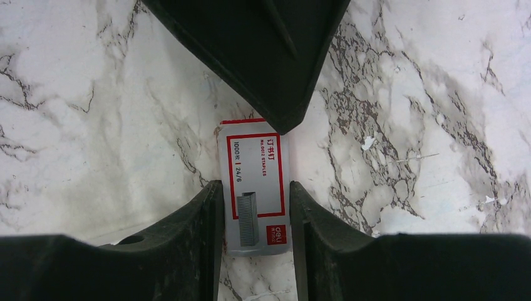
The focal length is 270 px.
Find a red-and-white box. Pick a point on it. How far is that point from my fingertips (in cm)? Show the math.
Where the fingertips would meet: at (257, 186), depth ≈ 14.9 cm
Red-and-white box: at (251, 145), depth ≈ 13.8 cm
Ahead = object depth - fingertip depth = 13.8 - 14.9 = -1.1 cm
Right of the fingertips ≈ -0.3 cm
Down from the fingertips ≈ -2.2 cm
Straight-line distance = √(ahead² + right² + down²) = √((-1.1)² + (-0.3)² + (-2.2)²) = 2.5 cm
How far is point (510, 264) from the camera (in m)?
0.031
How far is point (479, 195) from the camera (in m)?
0.166
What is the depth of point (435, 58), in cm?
16.0
